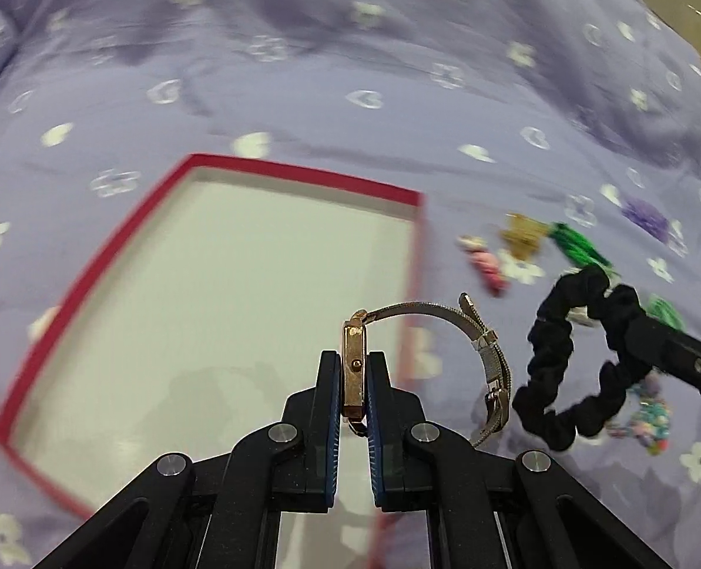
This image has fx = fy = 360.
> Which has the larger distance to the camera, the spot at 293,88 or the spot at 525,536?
spot at 293,88
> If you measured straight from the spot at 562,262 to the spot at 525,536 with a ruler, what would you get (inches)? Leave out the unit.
12.2
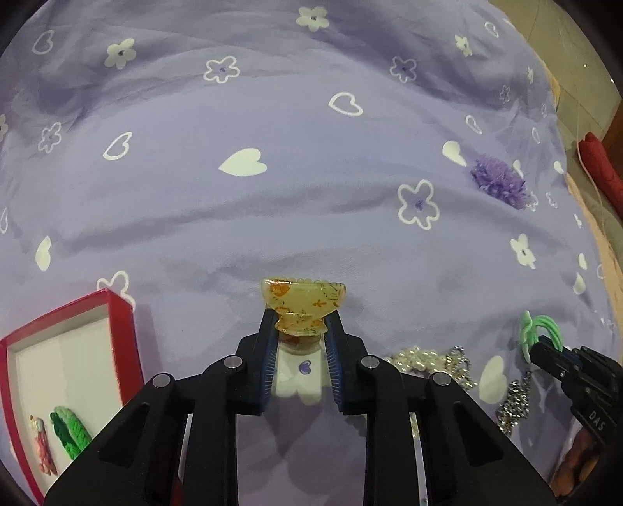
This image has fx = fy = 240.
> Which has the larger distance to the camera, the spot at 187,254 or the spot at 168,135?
spot at 168,135
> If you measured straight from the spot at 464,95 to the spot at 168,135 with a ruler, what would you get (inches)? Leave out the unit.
17.1
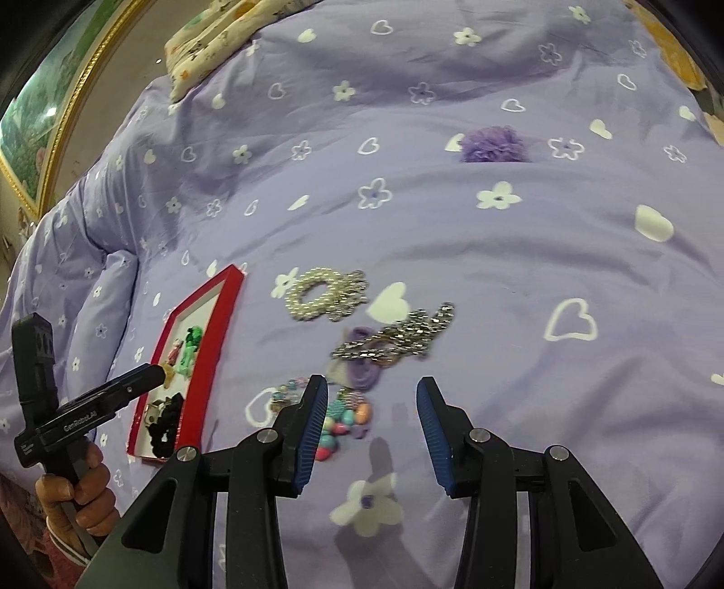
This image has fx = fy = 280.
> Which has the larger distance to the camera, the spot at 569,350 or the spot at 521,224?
spot at 521,224
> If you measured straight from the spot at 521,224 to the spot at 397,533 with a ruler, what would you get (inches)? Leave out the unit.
9.1
